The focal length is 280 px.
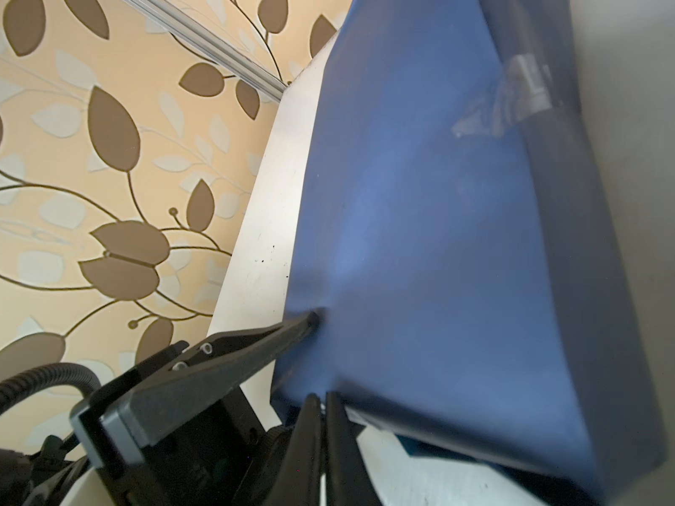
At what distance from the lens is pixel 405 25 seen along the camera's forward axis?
0.399 ft

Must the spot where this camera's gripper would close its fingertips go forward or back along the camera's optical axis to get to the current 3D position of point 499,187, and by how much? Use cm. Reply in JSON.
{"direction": "back", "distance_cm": 1.9}

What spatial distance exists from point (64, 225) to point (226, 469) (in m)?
0.60

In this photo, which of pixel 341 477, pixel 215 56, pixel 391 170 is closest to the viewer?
pixel 341 477

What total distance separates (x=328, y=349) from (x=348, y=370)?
1.5 cm

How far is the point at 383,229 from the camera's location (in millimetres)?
108

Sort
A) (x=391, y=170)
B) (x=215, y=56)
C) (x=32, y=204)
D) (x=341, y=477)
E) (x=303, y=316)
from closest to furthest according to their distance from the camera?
(x=341, y=477) < (x=391, y=170) < (x=303, y=316) < (x=32, y=204) < (x=215, y=56)

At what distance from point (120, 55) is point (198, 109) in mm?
159

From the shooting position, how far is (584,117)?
0.14m

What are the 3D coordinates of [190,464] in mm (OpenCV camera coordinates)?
(-64, 87, 123)

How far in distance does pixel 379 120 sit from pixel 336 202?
1.63 inches

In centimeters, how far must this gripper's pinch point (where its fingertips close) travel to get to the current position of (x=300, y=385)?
3.7

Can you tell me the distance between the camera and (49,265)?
0.49 m

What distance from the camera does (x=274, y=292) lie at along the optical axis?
36.7 cm

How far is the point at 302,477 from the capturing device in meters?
0.07

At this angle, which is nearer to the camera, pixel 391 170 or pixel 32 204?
pixel 391 170

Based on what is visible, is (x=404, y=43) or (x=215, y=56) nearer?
(x=404, y=43)

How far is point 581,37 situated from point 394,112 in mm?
119

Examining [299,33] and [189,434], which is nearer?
[189,434]

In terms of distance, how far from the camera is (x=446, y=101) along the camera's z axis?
96mm

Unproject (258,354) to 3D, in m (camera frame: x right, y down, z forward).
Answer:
(-0.034, 0.041, 0.121)

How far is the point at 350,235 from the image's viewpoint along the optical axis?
128mm

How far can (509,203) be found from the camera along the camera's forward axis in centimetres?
7.3

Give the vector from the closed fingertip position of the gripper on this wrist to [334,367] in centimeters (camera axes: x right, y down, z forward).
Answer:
(0.5, -0.5, 2.1)

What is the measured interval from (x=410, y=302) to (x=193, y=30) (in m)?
0.76

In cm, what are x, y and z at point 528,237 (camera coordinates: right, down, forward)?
(4.5, -0.3, 6.9)

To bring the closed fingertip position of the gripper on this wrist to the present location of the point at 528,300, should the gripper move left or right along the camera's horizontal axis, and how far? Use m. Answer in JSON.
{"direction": "right", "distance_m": 0.048}
